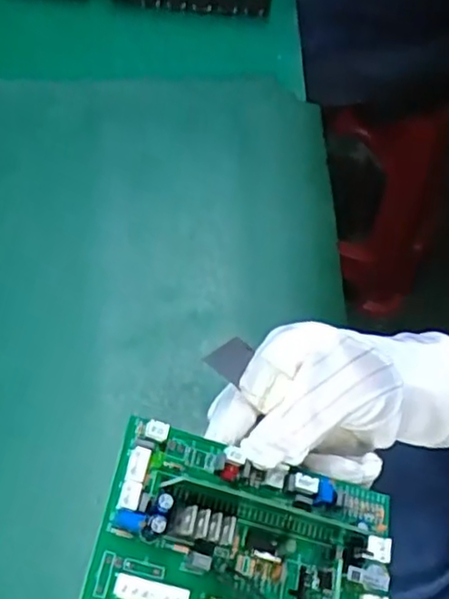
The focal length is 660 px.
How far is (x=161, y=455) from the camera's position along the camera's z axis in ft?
0.860

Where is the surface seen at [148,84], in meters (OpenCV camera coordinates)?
(-0.059, -0.166, 0.518)

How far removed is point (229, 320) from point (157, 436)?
0.146 m

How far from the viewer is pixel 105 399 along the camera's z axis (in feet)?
1.204

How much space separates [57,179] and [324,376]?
9.84 inches

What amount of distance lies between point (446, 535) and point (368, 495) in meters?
0.142

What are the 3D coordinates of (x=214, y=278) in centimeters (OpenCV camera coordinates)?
(-0.6, -1.3, 41.4)

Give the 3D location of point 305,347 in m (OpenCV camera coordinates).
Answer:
(0.038, 0.023, 0.312)

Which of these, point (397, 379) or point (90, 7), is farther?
point (90, 7)

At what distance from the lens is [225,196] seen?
454 mm

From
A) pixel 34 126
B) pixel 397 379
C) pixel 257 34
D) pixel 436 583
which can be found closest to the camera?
pixel 397 379

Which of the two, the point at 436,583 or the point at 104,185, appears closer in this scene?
the point at 436,583

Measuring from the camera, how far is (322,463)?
0.980ft

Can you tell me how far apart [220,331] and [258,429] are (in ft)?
0.390

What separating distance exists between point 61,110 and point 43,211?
10.2 centimetres

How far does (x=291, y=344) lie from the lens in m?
0.316

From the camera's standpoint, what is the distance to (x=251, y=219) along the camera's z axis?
0.444 m

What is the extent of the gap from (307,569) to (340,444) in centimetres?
8.1

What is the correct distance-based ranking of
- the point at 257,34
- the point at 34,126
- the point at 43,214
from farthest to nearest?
1. the point at 257,34
2. the point at 34,126
3. the point at 43,214

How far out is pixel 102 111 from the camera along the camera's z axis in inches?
19.39

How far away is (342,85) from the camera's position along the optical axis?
86.7cm

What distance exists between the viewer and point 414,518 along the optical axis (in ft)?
1.353

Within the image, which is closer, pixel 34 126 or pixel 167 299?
pixel 167 299
